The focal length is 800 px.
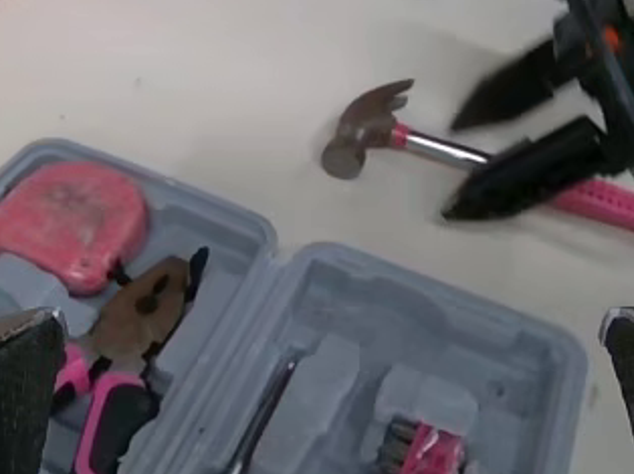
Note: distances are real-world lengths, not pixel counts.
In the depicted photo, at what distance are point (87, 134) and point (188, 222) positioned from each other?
8.5 centimetres

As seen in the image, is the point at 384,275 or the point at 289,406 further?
the point at 384,275

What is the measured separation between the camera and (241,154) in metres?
0.381

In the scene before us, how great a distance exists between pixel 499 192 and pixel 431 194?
1.44 inches

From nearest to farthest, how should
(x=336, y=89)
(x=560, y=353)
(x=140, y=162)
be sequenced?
1. (x=560, y=353)
2. (x=140, y=162)
3. (x=336, y=89)

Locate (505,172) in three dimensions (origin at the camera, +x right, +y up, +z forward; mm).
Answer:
(81, 27, 351)

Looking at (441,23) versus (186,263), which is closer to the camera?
(186,263)

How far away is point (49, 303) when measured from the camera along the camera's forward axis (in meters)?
0.291

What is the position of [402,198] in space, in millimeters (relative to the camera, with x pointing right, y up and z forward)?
(39, 17, 375)

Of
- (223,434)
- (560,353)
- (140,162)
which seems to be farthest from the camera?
(140,162)

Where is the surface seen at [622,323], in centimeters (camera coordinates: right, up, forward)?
(3.8, -1.1, 10.1)

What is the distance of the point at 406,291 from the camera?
317 mm

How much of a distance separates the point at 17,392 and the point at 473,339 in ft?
0.819

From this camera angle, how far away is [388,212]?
36.8 centimetres

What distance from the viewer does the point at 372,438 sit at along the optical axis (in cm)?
27.4

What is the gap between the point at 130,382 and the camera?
0.269 metres

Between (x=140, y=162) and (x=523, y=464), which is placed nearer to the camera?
(x=523, y=464)

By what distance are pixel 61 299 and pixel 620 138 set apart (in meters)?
0.223

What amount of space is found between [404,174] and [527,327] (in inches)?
4.23

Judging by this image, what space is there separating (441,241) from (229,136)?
11.4 cm

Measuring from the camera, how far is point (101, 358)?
27.6 centimetres

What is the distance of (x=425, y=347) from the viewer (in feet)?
1.016

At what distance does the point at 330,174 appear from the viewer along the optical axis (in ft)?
1.246
